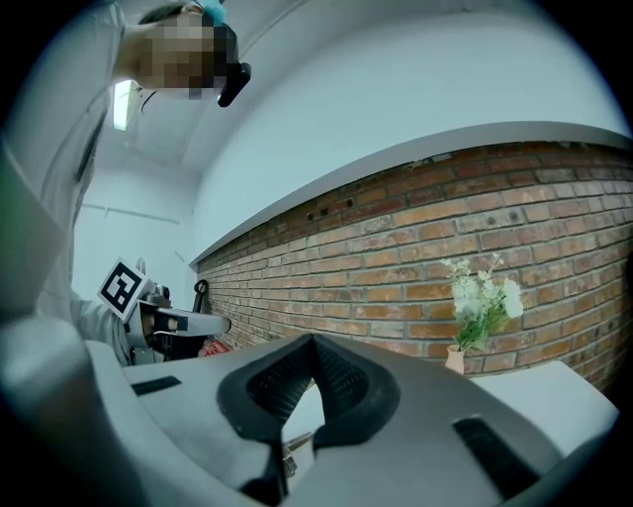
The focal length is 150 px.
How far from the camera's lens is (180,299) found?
169.6cm

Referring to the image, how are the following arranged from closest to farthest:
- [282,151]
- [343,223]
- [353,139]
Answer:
[353,139] < [343,223] < [282,151]

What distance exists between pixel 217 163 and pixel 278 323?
6.480ft

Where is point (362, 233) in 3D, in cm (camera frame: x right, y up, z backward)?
(16.3, 8.3, -51.0)

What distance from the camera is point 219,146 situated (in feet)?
5.59

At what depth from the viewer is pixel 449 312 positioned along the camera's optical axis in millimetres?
320

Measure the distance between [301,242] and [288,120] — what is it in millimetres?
679

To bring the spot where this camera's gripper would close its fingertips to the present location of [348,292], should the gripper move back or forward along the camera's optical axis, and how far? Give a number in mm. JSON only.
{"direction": "forward", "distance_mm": 409}

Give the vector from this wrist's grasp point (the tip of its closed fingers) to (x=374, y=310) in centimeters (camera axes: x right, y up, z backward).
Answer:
(19.6, -12.1, -34.7)

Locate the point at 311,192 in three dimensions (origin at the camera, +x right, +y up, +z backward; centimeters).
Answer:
(-2.0, 25.4, -56.4)

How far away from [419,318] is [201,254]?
6.230ft

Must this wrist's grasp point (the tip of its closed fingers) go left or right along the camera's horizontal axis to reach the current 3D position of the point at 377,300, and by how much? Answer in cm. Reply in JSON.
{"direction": "right", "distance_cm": 20.4}

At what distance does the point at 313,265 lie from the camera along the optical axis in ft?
2.05

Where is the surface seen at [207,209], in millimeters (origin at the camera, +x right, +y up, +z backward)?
(-1186, 517, -1380)

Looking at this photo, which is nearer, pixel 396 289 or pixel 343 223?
pixel 396 289

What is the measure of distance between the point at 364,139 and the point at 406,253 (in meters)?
0.38

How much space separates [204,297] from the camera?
1.62 m

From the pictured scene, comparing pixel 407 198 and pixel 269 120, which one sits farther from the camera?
pixel 269 120

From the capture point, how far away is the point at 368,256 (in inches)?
19.25

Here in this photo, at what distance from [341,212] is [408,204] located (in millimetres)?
247

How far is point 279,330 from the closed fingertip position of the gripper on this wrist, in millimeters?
706

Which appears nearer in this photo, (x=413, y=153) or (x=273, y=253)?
(x=413, y=153)

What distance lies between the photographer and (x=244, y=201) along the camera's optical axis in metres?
0.79

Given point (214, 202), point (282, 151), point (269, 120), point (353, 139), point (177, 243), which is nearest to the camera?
point (353, 139)

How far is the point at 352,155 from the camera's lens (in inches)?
15.73

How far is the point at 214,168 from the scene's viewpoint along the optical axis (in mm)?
1537

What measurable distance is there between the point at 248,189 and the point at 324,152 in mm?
527
